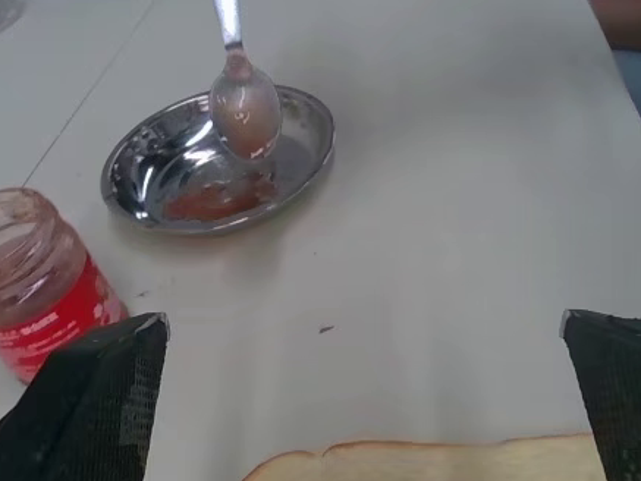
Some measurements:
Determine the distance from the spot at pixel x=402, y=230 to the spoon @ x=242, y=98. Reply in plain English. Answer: Going straight from the spot at pixel x=402, y=230 to the spoon @ x=242, y=98 covers 103 millimetres.
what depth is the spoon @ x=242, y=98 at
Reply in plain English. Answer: The spoon @ x=242, y=98 lies at roughly 286 millimetres from the camera.
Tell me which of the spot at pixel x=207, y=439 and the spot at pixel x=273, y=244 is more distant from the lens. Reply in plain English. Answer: Comparing the spot at pixel x=273, y=244 and the spot at pixel x=207, y=439, the more distant object is the spot at pixel x=273, y=244.
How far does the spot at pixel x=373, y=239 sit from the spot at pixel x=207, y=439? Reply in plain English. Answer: A string stretched from the spot at pixel x=207, y=439 to the spot at pixel x=373, y=239 would measure 127 millimetres.
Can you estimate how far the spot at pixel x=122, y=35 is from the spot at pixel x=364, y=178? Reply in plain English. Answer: The spot at pixel x=364, y=178 and the spot at pixel x=122, y=35 are 340 millimetres apart.
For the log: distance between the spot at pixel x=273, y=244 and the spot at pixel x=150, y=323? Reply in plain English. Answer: The straight-line distance between the spot at pixel x=273, y=244 and the spot at pixel x=150, y=323 is 212 millimetres.
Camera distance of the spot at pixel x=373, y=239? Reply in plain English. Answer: The spot at pixel x=373, y=239 lies at roughly 295 millimetres from the camera.
